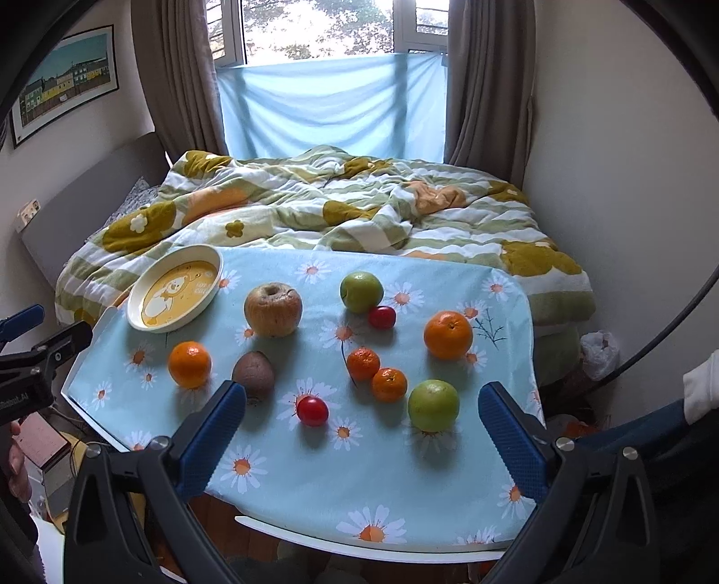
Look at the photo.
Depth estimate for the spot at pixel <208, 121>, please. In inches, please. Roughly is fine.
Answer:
46 in
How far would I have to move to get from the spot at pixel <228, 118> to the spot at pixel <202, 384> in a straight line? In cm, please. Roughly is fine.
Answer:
174 cm
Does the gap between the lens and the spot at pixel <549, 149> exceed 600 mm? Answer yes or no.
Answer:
yes
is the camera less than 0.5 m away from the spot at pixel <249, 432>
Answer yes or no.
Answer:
yes
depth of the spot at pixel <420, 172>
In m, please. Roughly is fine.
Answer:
1.12 m
